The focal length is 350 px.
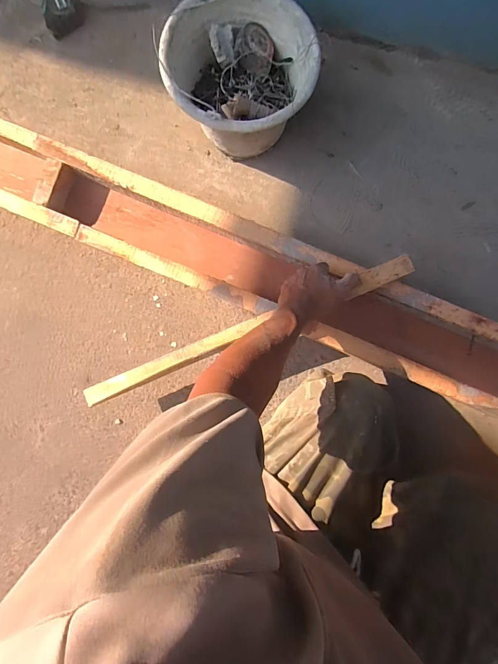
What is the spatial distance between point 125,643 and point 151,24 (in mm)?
981

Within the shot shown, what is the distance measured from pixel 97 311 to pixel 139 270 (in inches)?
4.83

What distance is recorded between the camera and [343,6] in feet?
2.201

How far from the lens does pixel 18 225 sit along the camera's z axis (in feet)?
2.403

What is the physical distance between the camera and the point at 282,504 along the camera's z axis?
0.453 m

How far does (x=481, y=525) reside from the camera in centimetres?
49.3

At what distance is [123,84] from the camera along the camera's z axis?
743 millimetres

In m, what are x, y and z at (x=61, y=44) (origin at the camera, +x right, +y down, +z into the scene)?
(-0.407, -0.623, 0.752)

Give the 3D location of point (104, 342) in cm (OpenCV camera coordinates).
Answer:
(-30.0, 2.2, 72.3)

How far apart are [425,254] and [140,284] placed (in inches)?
22.89

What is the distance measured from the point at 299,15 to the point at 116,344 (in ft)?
2.160

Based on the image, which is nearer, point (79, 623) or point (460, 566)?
point (79, 623)

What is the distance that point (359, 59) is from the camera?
2.342ft

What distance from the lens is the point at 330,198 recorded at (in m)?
0.724

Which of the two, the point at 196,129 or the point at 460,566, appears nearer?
the point at 460,566

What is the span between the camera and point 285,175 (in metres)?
0.730

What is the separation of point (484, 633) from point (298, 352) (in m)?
0.479

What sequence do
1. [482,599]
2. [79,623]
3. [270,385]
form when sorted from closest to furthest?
[79,623] → [270,385] → [482,599]

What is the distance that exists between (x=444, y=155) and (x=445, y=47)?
19.6 cm

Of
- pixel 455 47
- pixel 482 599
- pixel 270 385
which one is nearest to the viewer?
pixel 270 385

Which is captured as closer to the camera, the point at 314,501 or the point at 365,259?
the point at 314,501

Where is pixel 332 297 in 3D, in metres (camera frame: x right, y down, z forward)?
(0.130, -0.053, 0.551)

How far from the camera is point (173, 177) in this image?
733mm
